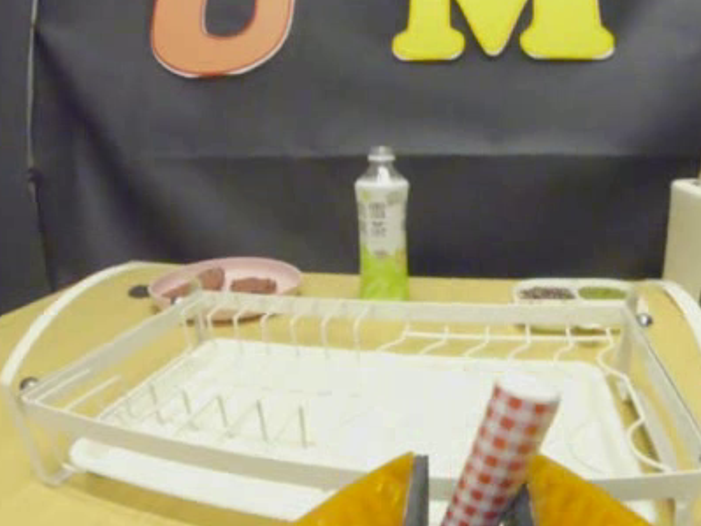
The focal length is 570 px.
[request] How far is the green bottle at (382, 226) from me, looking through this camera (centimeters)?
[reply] ~66.4 cm
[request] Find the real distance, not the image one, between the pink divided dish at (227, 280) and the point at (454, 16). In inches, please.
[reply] ~23.5 in
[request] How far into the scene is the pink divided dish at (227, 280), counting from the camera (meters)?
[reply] ~0.835 m
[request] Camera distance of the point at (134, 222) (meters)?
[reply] ~1.014 m
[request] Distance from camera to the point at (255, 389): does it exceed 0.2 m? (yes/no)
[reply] Yes
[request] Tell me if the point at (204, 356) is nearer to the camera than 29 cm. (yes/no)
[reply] No
